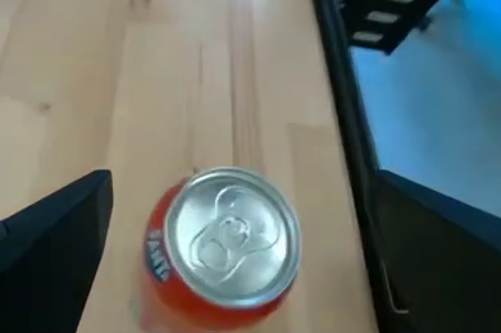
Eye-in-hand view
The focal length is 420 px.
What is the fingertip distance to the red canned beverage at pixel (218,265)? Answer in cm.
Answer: 5.4 centimetres.
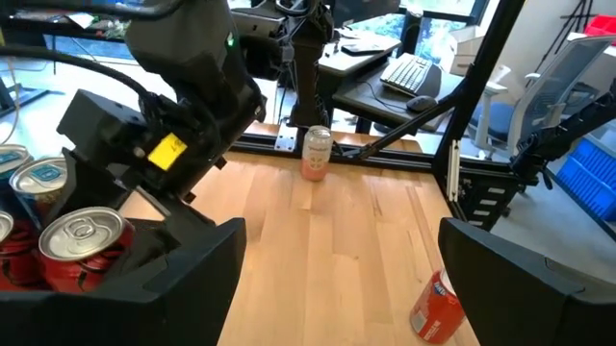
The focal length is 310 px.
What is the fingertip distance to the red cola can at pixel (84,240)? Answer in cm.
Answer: 22.3 centimetres.
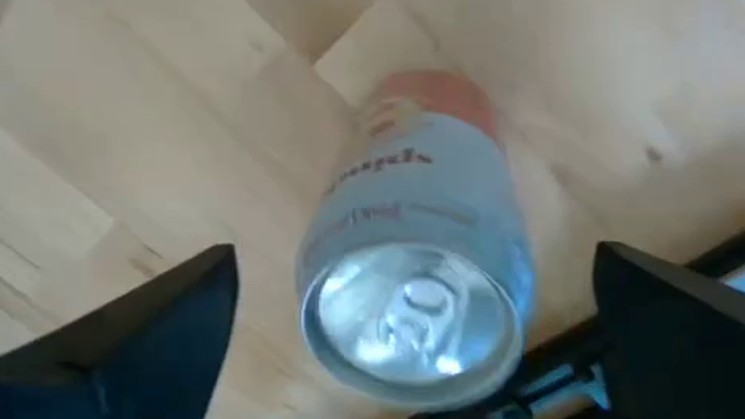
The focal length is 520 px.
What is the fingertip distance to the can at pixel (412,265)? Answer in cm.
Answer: 1.2 centimetres.
